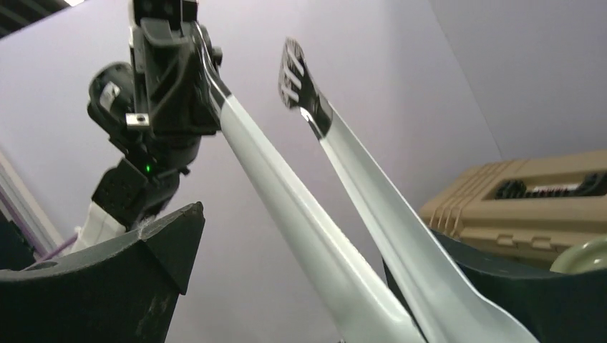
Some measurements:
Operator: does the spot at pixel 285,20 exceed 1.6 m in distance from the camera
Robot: No
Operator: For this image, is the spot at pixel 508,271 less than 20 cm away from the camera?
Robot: Yes
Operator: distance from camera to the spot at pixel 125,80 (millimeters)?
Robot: 314
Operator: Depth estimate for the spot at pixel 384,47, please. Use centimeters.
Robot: 75
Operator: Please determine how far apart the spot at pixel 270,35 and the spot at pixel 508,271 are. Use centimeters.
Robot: 74
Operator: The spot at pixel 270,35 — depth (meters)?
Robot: 0.71
